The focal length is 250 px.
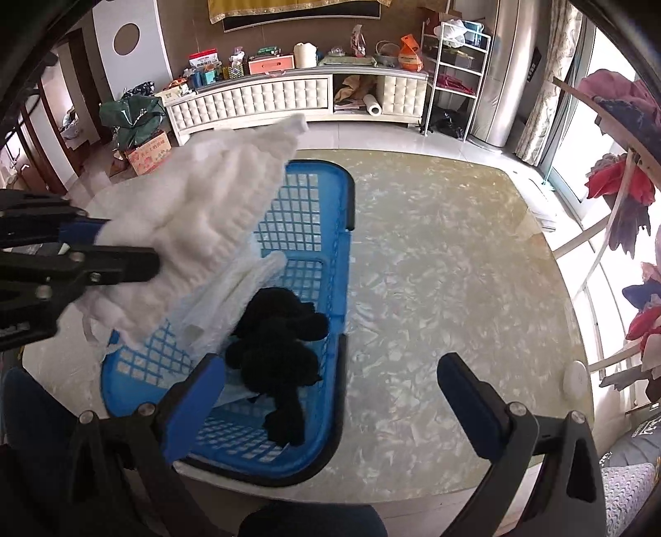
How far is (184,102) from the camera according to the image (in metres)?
1.084

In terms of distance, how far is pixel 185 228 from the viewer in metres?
0.101

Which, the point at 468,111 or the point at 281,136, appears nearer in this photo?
the point at 281,136

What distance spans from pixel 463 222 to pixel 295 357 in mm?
334

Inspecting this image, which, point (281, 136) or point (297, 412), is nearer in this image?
point (281, 136)

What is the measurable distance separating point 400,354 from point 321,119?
152.3 cm

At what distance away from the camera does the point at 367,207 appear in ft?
1.210

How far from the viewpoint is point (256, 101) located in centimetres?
117.8

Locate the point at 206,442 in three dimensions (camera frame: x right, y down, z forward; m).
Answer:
(-0.076, 0.097, 0.115)

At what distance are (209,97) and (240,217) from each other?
162.8 centimetres

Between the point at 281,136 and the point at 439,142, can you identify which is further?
the point at 439,142

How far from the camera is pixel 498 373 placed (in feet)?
0.768

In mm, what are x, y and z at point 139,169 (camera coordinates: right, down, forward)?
(-1235, -710, 1142)

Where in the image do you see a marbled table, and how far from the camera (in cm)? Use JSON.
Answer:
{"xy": [446, 289], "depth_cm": 29.4}

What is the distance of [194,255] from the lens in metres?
0.106

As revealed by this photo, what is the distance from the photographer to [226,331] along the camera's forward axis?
0.608 feet

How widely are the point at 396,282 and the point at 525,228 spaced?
0.298 meters

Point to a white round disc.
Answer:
(576,378)

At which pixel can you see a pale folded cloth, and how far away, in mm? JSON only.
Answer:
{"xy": [231, 289], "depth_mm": 189}

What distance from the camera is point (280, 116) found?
1287mm
